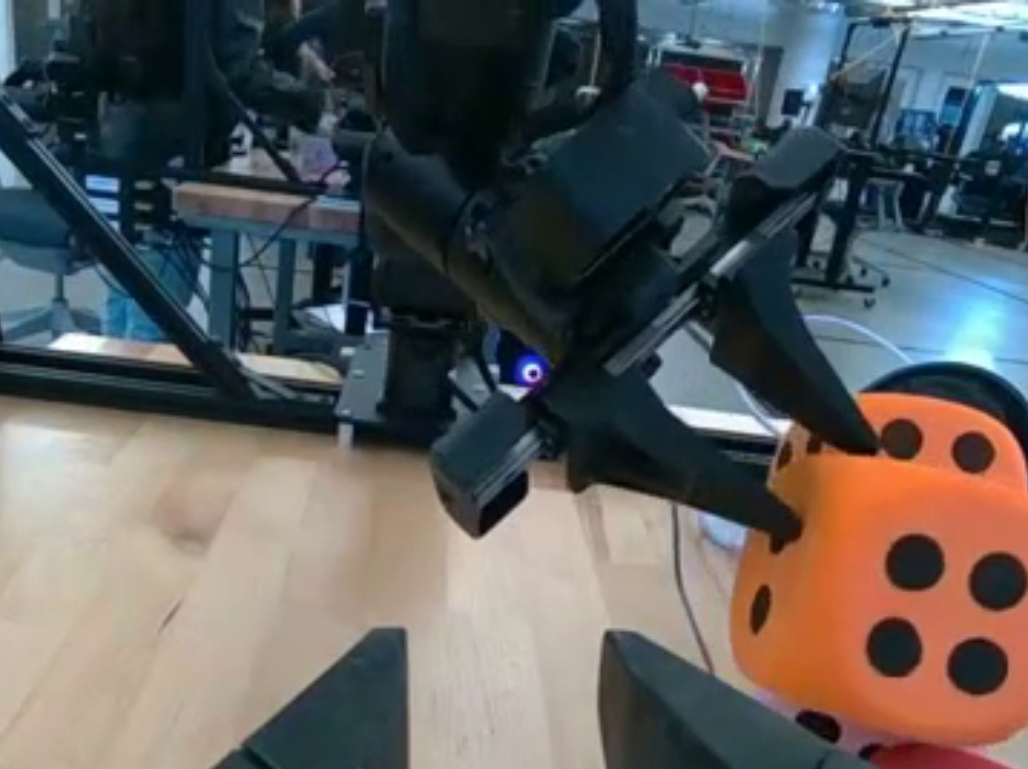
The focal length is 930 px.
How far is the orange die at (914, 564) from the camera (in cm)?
30.7
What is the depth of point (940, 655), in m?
0.302
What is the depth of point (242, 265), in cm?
196.8
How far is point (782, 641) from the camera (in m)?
0.323
